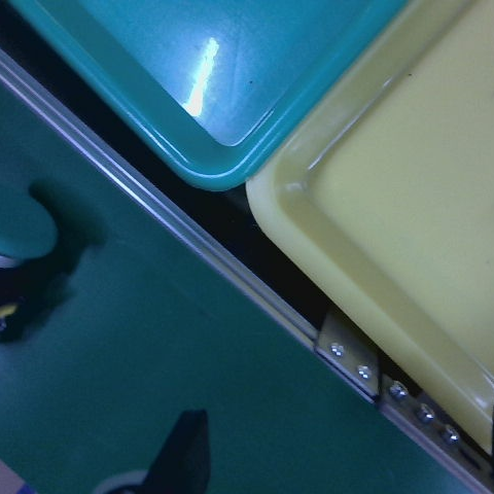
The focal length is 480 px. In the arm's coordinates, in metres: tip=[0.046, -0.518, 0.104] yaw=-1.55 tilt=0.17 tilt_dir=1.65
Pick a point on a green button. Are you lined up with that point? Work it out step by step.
Green button: at (18, 228)
Spot straight below the gripper: (358, 371)
Gap right in the image ≈ -0.144 m
Gap up in the image ≈ 0.064 m
Image right, in the arm's axes = (cos(yaw), sin(yaw)) = (cos(-1.55), sin(-1.55)) = (0.021, -1.000)
Image up, in the arm's axes = (-sin(yaw), cos(yaw)) = (1.000, 0.021)
Move = gap right × image right + gap up × image up = -0.144 × (0.021, -1.000) + 0.064 × (1.000, 0.021) = (0.061, 0.145) m
Target = tip + move = (0.046, -0.518) + (0.061, 0.145) = (0.107, -0.373) m
Distance to move = √(0.061² + 0.145²) = 0.157 m
Lined up (within 0.02 m)? 0.157 ≥ 0.02, so no
